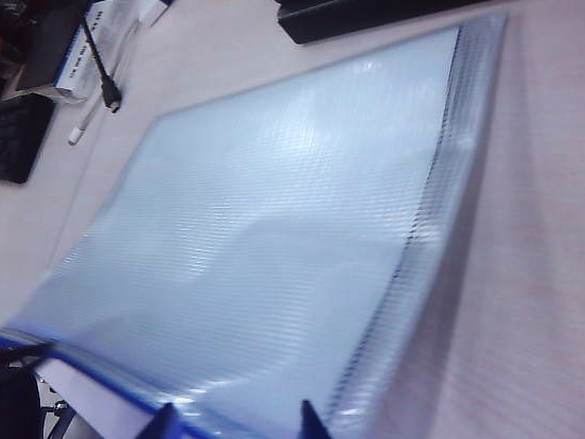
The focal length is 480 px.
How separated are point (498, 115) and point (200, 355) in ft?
0.756

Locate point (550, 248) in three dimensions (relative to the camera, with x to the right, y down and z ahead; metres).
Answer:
(0.105, 0.012, 0.199)

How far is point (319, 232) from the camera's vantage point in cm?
28.6

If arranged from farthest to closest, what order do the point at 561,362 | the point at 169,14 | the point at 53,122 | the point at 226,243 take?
the point at 53,122
the point at 169,14
the point at 226,243
the point at 561,362

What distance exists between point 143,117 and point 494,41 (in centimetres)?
36.8

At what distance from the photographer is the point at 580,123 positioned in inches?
8.15

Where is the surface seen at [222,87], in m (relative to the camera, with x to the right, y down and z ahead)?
(-0.061, -0.114, 0.418)

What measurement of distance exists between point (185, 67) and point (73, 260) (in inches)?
9.17

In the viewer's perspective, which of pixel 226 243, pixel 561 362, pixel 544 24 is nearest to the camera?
pixel 561 362

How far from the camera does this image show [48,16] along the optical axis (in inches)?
35.73

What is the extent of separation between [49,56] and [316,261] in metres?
0.740

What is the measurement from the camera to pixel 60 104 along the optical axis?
721 mm

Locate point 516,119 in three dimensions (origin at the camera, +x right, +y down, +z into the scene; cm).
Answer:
(10.4, -4.7, 22.7)

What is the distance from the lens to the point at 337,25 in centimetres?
32.3

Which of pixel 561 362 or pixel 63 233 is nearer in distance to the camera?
pixel 561 362

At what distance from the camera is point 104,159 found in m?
0.544

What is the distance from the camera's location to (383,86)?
290 mm

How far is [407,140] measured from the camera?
265mm

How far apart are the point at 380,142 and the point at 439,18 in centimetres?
7.8

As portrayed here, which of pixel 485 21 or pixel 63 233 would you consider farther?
pixel 63 233

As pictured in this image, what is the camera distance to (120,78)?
0.589m

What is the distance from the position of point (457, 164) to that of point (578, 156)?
52 mm
